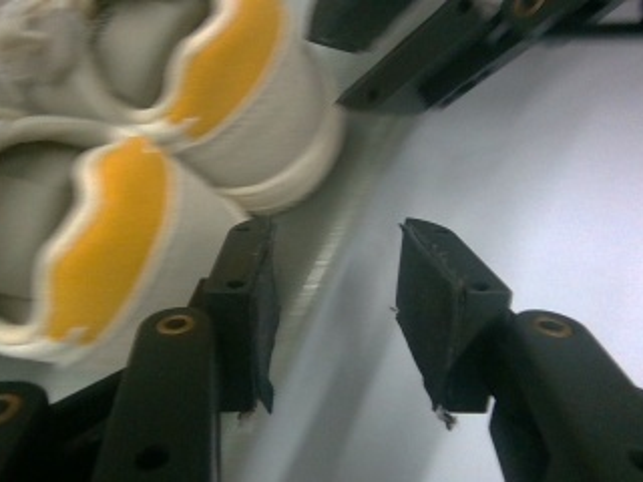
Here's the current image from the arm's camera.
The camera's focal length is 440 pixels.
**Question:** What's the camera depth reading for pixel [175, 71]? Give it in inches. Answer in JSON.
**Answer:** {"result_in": 4.0}

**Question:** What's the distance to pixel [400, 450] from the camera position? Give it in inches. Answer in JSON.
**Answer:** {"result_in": 5.0}

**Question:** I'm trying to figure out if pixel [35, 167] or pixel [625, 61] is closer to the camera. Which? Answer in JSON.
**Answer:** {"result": "pixel [35, 167]"}

